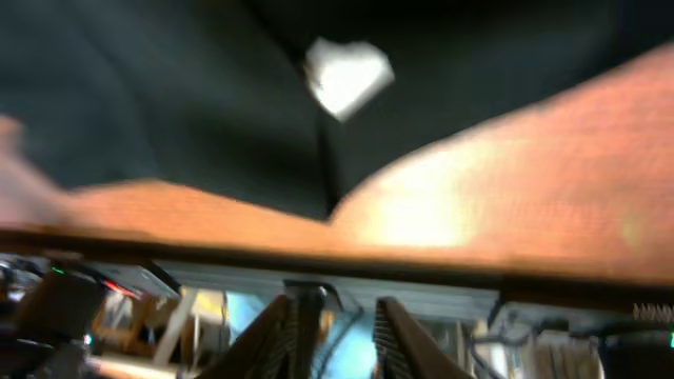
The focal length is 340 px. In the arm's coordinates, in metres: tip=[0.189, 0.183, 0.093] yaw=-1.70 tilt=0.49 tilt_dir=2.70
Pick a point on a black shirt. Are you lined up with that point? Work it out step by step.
Black shirt: at (158, 95)
Spot straight below the gripper: (370, 93)
Offset right in the image ~ -0.114 m
Offset up in the image ~ -0.016 m
Image right, in the arm's axes = (cos(yaw), sin(yaw)) = (cos(-1.70), sin(-1.70)) = (-0.129, -0.992)
Image up, in the arm's axes = (-sin(yaw), cos(yaw)) = (0.992, -0.129)
Move = offset right * image right + offset up * image up = -0.114 * (-0.129, -0.992) + (-0.016) * (0.992, -0.129) = (-0.001, 0.115) m
Goal = tip + move = (0.189, 0.183) + (-0.001, 0.115) = (0.188, 0.298) m
Length of the move = sqrt((-0.001)**2 + 0.115**2) = 0.115 m
Lined up (within 0.02 m)? 0.115 >= 0.02, so no
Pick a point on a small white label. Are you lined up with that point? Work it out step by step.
Small white label: at (348, 72)
Spot straight below the gripper: (370, 93)
Offset right in the image ~ -0.011 m
Offset up in the image ~ 0.010 m
Image right, in the arm's axes = (cos(yaw), sin(yaw)) = (cos(-1.70), sin(-1.70)) = (-0.129, -0.992)
Image up, in the arm's axes = (-sin(yaw), cos(yaw)) = (0.992, -0.129)
Move = offset right * image right + offset up * image up = -0.011 * (-0.129, -0.992) + 0.010 * (0.992, -0.129) = (0.011, 0.010) m
Goal = tip + move = (0.189, 0.183) + (0.011, 0.010) = (0.200, 0.193) m
Length of the move = sqrt(0.011**2 + 0.010**2) = 0.015 m
Lined up (within 0.02 m)? 0.015 < 0.02, so yes
